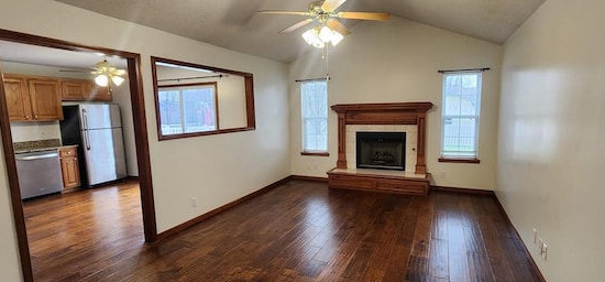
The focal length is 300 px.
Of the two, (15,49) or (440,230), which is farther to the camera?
(15,49)

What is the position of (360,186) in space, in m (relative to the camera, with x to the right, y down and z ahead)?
(1.05, 0.83, 5.30)

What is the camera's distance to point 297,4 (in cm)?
386

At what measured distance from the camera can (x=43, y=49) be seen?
14.7 feet

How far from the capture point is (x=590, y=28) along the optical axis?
67.0 inches

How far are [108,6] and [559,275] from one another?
4.28m

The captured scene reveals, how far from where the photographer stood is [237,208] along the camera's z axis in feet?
15.1

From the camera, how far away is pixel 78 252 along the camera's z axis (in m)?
3.30

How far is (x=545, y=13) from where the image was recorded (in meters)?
2.48

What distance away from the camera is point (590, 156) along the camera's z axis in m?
1.64

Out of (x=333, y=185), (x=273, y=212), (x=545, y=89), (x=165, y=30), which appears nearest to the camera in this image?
(x=545, y=89)

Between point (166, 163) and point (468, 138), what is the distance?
4625 mm

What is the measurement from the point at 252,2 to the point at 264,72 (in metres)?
1.98

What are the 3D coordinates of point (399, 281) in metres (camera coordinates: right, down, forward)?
(0.83, 1.19, 2.45)

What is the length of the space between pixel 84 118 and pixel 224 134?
11.3 ft

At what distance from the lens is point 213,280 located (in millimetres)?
2642

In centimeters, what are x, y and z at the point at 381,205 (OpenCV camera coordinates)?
(120, 98, 445)

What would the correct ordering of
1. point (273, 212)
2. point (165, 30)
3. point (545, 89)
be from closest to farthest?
point (545, 89)
point (165, 30)
point (273, 212)

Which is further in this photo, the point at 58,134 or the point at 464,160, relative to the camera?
the point at 58,134

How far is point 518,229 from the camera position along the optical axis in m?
3.10

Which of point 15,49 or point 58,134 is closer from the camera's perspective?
point 15,49

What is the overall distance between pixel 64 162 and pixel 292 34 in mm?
4890

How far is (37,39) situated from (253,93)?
291cm
